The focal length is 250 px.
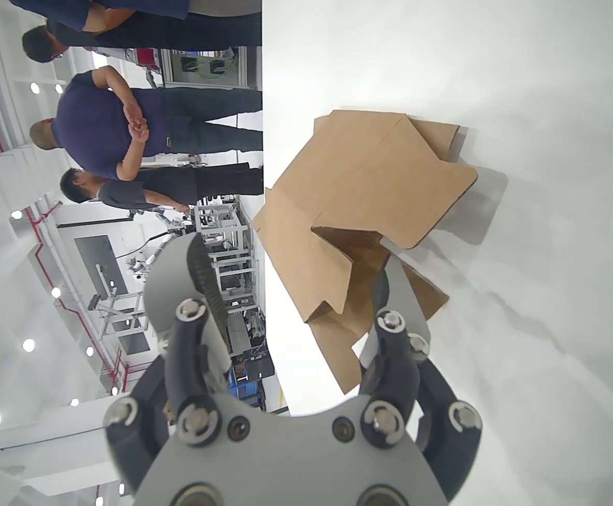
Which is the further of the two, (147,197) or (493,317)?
(147,197)

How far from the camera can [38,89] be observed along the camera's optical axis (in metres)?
4.214

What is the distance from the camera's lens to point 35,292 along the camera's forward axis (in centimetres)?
430.9

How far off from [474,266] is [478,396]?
64 millimetres

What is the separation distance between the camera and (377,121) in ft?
0.475

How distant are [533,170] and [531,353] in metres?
0.070

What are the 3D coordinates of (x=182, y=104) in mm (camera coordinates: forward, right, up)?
(1431, -749, 901)

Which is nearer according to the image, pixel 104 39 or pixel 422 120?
pixel 422 120

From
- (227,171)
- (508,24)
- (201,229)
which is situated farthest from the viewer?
(201,229)

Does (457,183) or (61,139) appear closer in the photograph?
(457,183)

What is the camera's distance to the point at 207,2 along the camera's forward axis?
0.896 m

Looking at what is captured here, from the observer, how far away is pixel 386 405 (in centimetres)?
6.1

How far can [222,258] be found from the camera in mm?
4035

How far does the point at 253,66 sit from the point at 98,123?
1.826 meters

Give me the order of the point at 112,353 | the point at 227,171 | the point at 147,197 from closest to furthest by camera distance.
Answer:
the point at 147,197 → the point at 227,171 → the point at 112,353

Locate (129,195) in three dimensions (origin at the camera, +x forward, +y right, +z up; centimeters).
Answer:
(161.8, -122.5, 40.1)

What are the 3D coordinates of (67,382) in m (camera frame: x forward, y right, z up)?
(4.538, -4.957, -2.696)

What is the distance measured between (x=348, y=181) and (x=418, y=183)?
41 millimetres

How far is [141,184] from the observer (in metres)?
1.668

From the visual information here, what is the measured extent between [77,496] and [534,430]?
7191 mm

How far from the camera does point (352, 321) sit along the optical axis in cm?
15.8

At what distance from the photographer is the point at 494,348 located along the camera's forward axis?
0.109 meters

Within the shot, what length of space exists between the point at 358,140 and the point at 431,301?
101 mm
